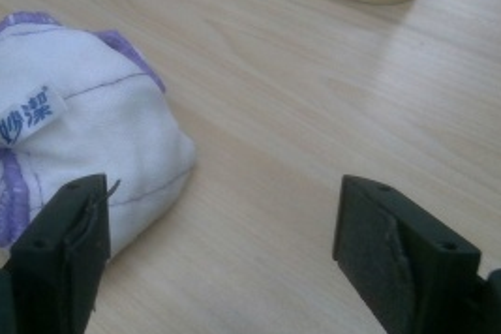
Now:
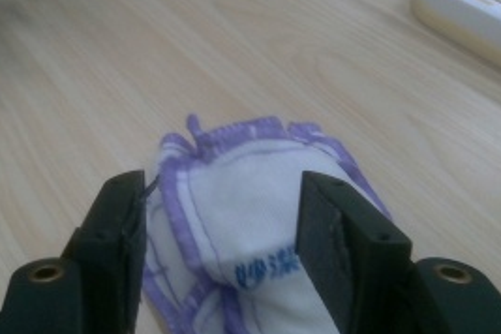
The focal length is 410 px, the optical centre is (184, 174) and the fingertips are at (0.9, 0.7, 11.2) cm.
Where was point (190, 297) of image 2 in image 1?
out of view
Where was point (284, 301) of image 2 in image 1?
[51, 148]
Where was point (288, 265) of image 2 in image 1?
[41, 111]
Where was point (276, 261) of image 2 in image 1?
[30, 110]
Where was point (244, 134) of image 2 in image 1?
[5, 22]
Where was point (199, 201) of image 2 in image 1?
out of view
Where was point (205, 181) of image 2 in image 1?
out of view
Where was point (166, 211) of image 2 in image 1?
out of view
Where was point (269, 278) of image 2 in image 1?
[27, 126]
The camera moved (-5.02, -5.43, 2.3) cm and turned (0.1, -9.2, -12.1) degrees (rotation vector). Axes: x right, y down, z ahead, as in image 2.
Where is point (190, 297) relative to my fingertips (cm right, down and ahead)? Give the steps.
Match in image 1: out of view, so can't triangulate
Depth by eye ≈ 13.5 cm
Right of the camera = (x - centre x) · depth / focal length = (190 - 184) · 13.5 / 410 = 0.2 cm
Down from the camera = (y - centre y) · depth / focal length = (297 - 174) · 13.5 / 410 = 4.0 cm
Offset = (right, down, depth) - fingertips = (0.2, 4.0, 13.5) - (0.9, 0.7, 11.2) = (-0.7, 3.3, 2.3) cm
Is that point where the fingertips would close? no
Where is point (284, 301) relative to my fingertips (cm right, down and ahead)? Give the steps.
Match in image 1: (51, 148)
Lens distortion: small
Without the rotation = (51, 148) rotated by (-0.1, 9.2, 12.1) degrees = (128, 130)
Disparity in y = 130 - 301 = -171 px
Pixels from centre = 130 - 174 = -44 px
Depth = (focal length · move down - pixels from centre · move ahead) / disparity = (410 · (-5.43) - (-44) · 2.3) / (-171) = (-2226.3 - (-101.2)) / (-171) = -2125.1 / (-171) = 12.4 cm
Right of the camera = (x - centre x) · depth / focal length = (284 - 184) · 12.4 / 410 = 3.0 cm
Down from the camera = (y - centre y) · depth / focal length = (301 - 174) · 12.4 / 410 = 3.8 cm
Offset = (right, down, depth) - fingertips = (3.0, 3.8, 12.4) - (0.9, 0.7, 11.2) = (2.1, 3.1, 1.2) cm
Is that point where the fingertips would close? no
